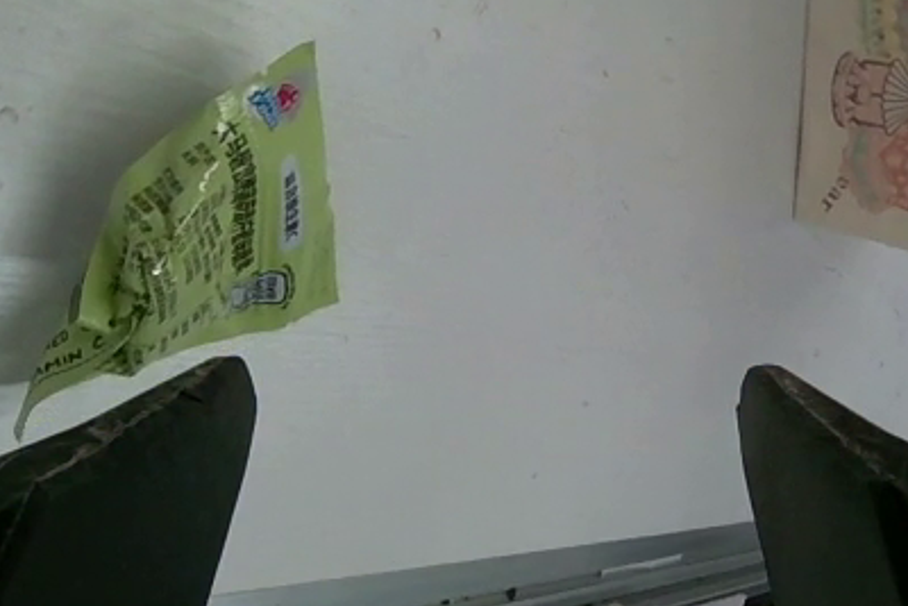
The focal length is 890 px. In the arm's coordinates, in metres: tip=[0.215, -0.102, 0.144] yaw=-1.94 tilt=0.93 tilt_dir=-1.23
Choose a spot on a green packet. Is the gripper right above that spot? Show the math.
Green packet: at (214, 248)
Going straight down, the gripper lands at: (219, 257)
Error right in the image ≈ -0.001 m
Error up in the image ≈ 0.003 m
Image right, in the arm's axes = (cos(yaw), sin(yaw)) = (cos(-1.94), sin(-1.94)) = (-0.361, -0.933)
Image up, in the arm's axes = (-sin(yaw), cos(yaw)) = (0.933, -0.361)
Move = error right × image right + error up × image up = -0.001 × (-0.361, -0.933) + 0.003 × (0.933, -0.361) = (0.003, 0.000) m
Target = tip + move = (0.215, -0.102) + (0.003, 0.000) = (0.218, -0.102) m
Distance to move = √(0.003² + 0.000²) = 0.003 m
Lined up (within 0.02 m)? 0.003 < 0.02, so yes
